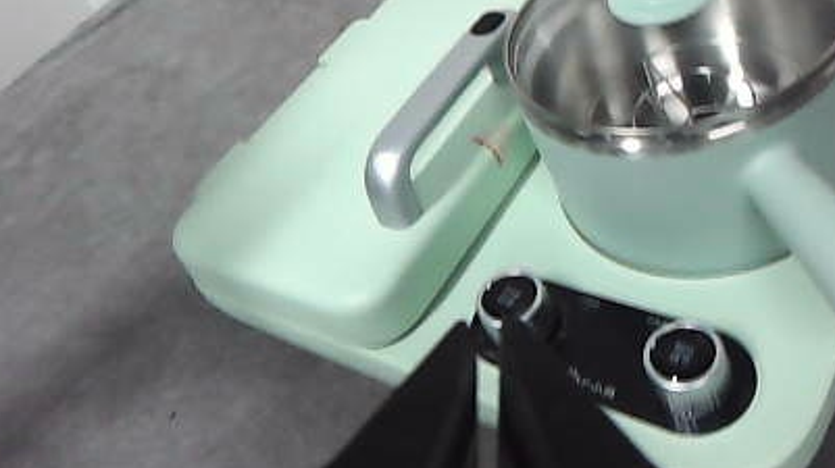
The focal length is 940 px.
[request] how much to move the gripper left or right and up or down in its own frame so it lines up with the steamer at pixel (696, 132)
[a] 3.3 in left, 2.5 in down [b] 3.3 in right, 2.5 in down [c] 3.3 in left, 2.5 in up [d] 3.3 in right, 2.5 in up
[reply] b
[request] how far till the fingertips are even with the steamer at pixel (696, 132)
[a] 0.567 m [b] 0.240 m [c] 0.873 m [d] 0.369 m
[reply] b
